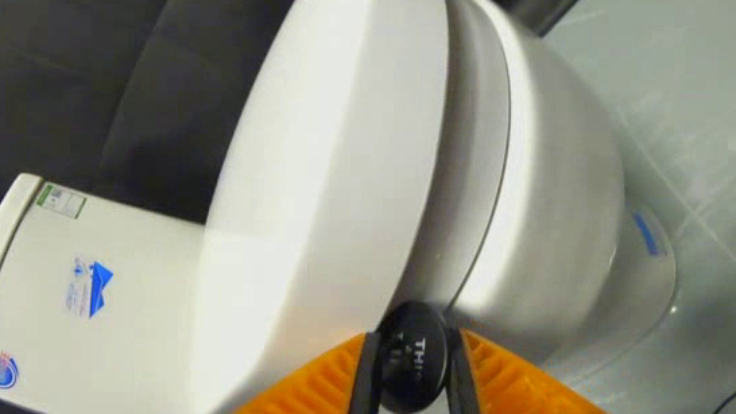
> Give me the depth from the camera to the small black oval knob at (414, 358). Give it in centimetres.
approx. 13.6 cm
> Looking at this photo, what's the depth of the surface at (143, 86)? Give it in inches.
approx. 25.4 in
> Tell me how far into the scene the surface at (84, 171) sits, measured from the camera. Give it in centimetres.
approx. 75.0 cm
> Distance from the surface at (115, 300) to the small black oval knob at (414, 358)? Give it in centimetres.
approx. 43.5 cm
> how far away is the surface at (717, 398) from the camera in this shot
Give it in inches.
approx. 13.4 in
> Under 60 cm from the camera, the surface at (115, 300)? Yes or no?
yes
